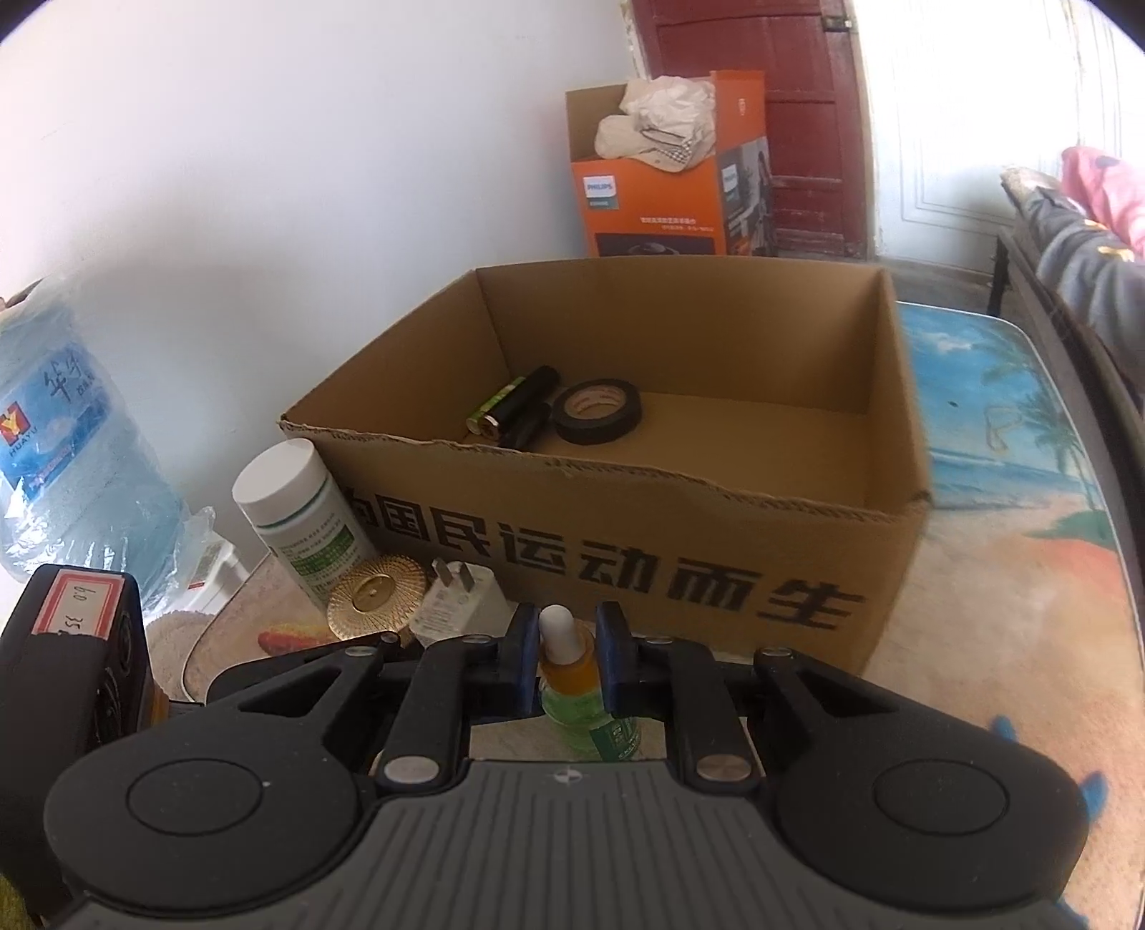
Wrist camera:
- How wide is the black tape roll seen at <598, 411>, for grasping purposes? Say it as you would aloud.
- six centimetres
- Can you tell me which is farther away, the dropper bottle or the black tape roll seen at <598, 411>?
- the black tape roll
